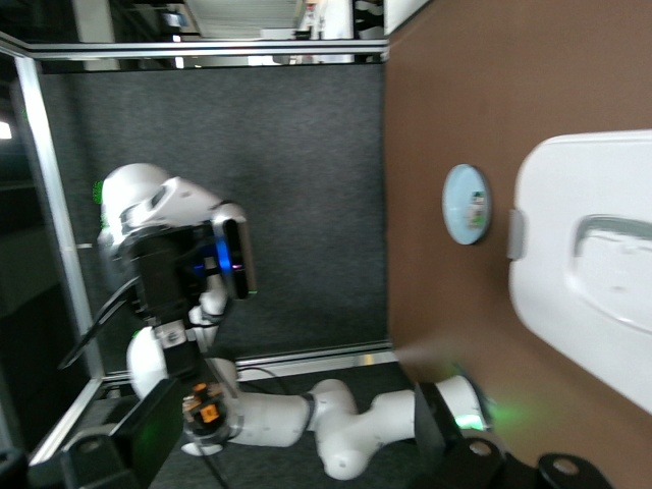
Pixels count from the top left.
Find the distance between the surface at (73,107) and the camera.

1.40 m

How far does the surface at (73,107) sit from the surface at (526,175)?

1.53 m

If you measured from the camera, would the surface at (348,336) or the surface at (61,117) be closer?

the surface at (61,117)

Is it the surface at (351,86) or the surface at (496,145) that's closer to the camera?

the surface at (496,145)

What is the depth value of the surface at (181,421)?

0.15 m

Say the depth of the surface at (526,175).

0.48 m

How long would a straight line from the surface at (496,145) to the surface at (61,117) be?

1.45 m

